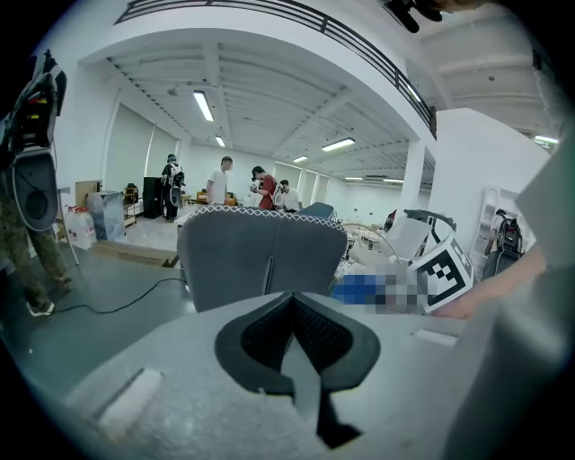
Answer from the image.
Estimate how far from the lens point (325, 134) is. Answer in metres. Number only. 3.09
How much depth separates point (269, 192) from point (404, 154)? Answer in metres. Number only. 0.61
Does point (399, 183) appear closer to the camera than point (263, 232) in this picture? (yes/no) no
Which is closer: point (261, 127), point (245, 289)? point (245, 289)
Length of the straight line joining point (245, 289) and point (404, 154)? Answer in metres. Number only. 4.37
